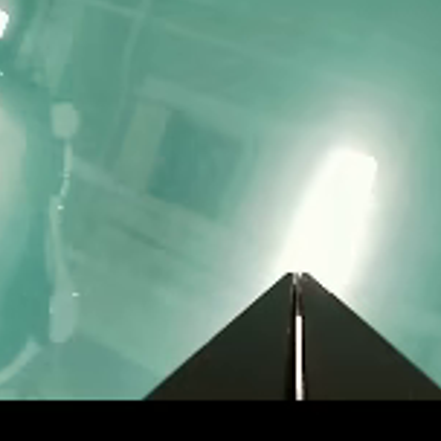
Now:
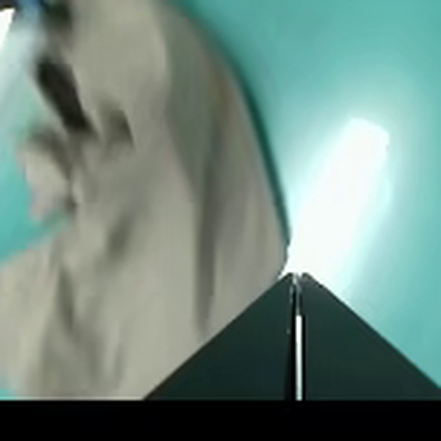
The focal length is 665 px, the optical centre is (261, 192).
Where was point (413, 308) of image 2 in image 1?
hidden
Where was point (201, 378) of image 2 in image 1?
on the gripper
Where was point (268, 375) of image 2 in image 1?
on the gripper
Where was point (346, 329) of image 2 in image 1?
on the gripper
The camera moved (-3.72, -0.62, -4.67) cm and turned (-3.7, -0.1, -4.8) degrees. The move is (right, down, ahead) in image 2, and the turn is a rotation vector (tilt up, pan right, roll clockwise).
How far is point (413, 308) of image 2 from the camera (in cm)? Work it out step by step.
Match in image 1: hidden, so can't triangulate
Depth ≈ 45.8 cm
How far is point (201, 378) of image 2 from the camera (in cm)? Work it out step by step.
Match in image 1: it moves with the camera, so can't triangulate
Depth ≈ 11.0 cm
